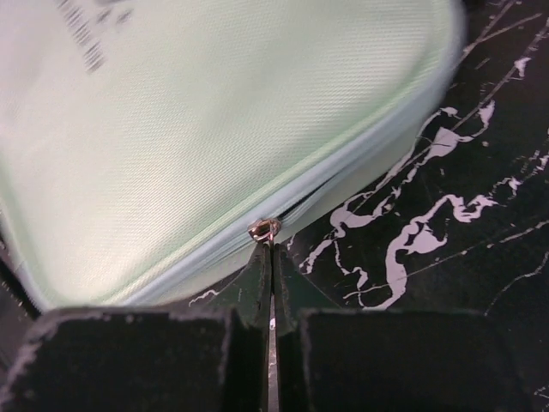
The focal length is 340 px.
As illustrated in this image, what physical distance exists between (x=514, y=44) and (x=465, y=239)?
0.12 metres

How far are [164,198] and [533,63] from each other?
223 millimetres

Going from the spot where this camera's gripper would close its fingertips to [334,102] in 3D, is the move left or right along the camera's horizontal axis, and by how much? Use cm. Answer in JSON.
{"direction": "right", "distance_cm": 2.4}

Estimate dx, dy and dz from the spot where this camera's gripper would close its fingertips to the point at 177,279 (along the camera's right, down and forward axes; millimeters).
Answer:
(-45, 13, 5)

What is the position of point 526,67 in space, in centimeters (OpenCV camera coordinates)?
(14.7, -8.4, 19.7)

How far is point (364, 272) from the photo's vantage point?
0.21 meters

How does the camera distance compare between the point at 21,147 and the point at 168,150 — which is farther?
the point at 21,147

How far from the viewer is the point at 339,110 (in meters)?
0.13

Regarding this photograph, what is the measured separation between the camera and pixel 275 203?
5.51 inches

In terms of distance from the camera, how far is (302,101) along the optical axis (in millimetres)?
136

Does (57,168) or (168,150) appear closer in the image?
(168,150)

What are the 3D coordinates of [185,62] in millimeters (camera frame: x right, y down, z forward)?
(-44, -71, 161)

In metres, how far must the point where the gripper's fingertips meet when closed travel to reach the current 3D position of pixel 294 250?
0.07

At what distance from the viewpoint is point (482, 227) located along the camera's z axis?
0.20m

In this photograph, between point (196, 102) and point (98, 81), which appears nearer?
point (196, 102)

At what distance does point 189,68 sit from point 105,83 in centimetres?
5.3

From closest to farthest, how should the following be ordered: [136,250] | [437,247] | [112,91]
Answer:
1. [136,250]
2. [112,91]
3. [437,247]

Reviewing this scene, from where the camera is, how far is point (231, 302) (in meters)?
0.08

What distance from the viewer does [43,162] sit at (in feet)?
0.60

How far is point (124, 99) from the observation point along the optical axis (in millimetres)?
171

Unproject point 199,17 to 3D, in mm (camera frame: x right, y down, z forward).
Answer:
(-38, -93, 160)

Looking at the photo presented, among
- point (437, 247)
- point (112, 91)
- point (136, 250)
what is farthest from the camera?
point (437, 247)

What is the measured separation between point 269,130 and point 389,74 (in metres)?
0.05

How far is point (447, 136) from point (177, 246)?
170 mm

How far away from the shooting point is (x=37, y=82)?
0.19 meters

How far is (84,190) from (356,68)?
14.4 cm

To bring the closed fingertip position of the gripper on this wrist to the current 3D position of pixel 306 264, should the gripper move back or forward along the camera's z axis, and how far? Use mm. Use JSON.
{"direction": "forward", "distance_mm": 71}
